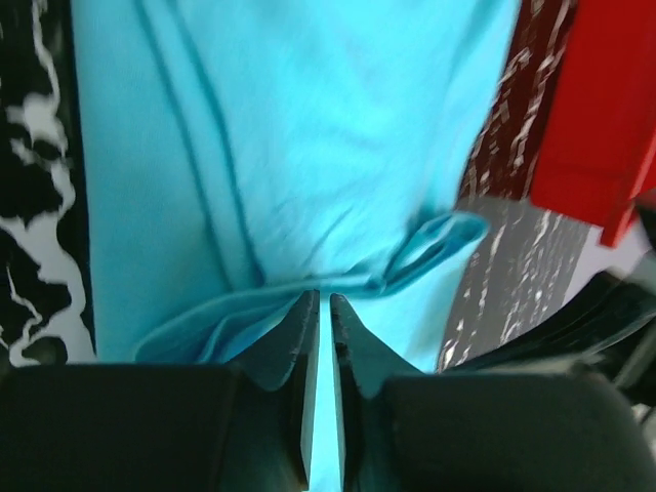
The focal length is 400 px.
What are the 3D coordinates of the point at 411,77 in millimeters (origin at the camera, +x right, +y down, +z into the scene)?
(37, -77, 178)

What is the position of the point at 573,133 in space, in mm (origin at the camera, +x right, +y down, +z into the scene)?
(194, -92, 314)

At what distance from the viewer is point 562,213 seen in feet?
1.12

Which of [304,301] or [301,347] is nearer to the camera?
[301,347]

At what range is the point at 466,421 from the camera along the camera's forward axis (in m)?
0.03

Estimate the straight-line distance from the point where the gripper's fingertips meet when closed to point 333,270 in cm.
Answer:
3.7

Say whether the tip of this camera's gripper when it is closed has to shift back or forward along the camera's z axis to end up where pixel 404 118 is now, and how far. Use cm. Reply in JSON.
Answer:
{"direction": "forward", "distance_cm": 3.3}

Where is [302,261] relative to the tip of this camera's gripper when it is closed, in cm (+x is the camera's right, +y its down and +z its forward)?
(-0.9, -1.4, 1.9)

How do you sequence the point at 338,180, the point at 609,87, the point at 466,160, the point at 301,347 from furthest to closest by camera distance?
the point at 609,87 > the point at 466,160 > the point at 338,180 > the point at 301,347

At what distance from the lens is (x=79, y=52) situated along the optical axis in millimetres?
94

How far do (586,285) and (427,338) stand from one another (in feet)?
0.35

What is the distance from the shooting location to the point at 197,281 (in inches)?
5.48

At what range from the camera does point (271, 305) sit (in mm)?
159

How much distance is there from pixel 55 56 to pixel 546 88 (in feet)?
1.06

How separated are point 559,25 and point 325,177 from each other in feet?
0.80

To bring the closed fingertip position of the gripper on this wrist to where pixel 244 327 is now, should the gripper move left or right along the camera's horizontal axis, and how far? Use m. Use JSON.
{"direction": "left", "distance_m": 0.030}

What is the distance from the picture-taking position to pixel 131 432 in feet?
0.10

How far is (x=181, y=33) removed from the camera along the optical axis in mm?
106

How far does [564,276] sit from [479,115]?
0.49 meters

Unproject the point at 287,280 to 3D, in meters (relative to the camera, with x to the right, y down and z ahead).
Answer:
(-0.017, 0.013, 0.166)

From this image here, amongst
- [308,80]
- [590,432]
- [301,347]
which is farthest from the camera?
[308,80]

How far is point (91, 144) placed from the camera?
103 mm

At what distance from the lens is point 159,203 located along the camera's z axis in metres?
0.12

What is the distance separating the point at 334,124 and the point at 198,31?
0.198ft

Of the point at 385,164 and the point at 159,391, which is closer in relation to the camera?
the point at 159,391

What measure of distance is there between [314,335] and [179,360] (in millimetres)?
65

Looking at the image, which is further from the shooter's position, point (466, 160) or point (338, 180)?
point (466, 160)
